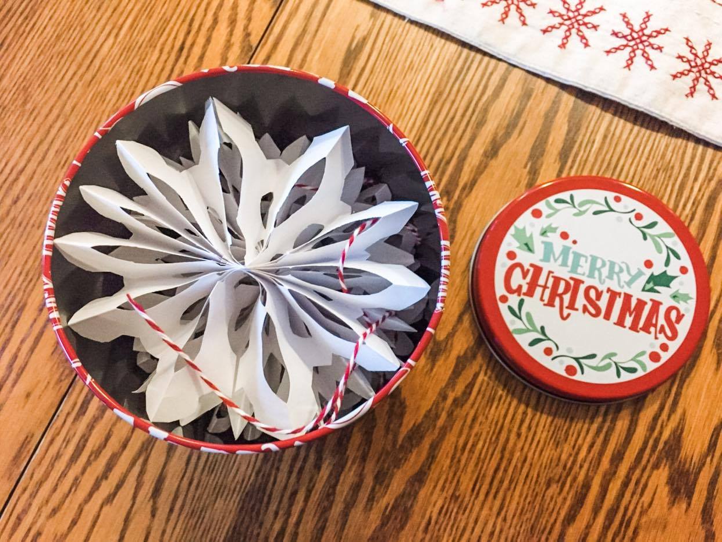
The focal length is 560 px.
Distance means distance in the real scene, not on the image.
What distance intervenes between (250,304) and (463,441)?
16 cm

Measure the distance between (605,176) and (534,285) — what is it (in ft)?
0.29

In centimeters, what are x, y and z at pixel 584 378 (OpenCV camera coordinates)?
(13, 6, 33)

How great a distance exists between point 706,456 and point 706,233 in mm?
138

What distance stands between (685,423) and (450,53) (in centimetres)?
27

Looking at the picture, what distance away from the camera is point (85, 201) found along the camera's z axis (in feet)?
0.77

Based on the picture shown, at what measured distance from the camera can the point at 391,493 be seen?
1.06 feet

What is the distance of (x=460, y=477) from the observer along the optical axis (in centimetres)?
33

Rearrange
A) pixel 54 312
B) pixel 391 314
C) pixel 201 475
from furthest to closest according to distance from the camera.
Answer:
pixel 201 475 > pixel 391 314 > pixel 54 312

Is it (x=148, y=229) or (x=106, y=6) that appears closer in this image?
(x=148, y=229)

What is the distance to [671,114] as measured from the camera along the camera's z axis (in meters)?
0.37

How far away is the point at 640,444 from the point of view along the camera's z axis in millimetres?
338

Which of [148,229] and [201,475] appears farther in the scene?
[201,475]

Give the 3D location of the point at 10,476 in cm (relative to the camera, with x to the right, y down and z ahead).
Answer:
(-20, 12, 32)

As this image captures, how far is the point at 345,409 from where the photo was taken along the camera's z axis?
25 centimetres

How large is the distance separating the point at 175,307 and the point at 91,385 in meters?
0.05

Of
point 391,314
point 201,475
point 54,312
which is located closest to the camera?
point 54,312

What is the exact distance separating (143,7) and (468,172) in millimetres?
234

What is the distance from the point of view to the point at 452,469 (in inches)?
12.9

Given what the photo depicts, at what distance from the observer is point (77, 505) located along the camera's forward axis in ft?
1.03

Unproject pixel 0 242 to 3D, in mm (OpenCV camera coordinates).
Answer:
(-215, -17, 337)

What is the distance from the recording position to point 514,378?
337 mm

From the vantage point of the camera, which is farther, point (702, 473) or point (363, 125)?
point (702, 473)
